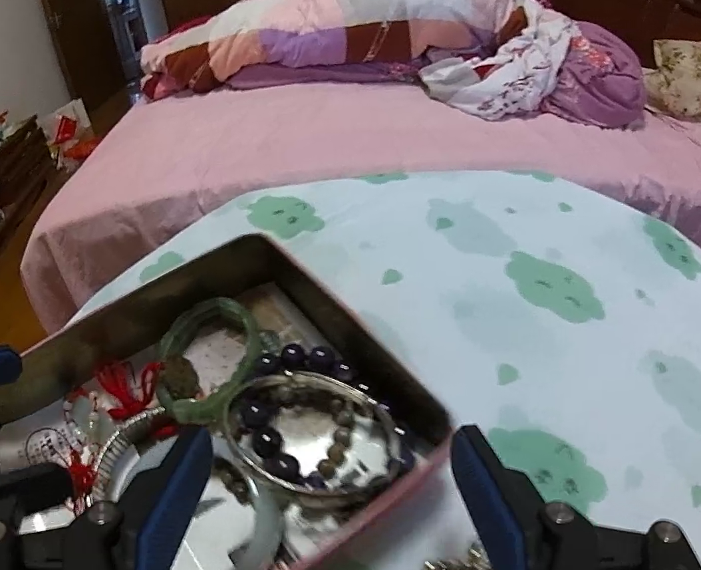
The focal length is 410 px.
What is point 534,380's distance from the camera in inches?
7.57

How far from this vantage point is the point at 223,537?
0.141 metres

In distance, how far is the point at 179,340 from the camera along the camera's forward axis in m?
0.202

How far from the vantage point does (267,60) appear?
0.945 meters

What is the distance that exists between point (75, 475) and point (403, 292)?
0.655 ft

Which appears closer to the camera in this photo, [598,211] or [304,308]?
[304,308]

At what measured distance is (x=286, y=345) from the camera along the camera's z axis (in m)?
0.198

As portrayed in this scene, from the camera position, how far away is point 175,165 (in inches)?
27.84

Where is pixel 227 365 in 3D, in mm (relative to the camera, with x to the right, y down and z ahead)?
(-65, 42, 204)

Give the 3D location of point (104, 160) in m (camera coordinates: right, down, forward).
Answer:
(-0.561, -0.304, 0.789)

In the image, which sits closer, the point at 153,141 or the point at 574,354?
the point at 574,354

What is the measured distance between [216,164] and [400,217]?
51.8 centimetres

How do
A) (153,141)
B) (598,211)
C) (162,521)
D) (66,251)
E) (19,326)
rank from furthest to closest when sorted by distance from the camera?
(19,326) > (153,141) > (66,251) > (598,211) > (162,521)

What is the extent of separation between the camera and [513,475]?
0.086 metres

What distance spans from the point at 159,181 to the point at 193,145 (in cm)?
14.0

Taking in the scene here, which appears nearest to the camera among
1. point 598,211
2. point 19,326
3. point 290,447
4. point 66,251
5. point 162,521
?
point 162,521

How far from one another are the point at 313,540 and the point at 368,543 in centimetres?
2.3

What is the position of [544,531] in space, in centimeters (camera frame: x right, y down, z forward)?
(4.1, 4.9, 6.5)

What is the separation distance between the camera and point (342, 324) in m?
0.183

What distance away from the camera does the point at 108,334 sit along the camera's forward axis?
7.14 inches

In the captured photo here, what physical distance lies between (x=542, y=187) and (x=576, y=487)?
24.0 centimetres

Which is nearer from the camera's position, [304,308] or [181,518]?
[181,518]

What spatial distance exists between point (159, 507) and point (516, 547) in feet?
0.247
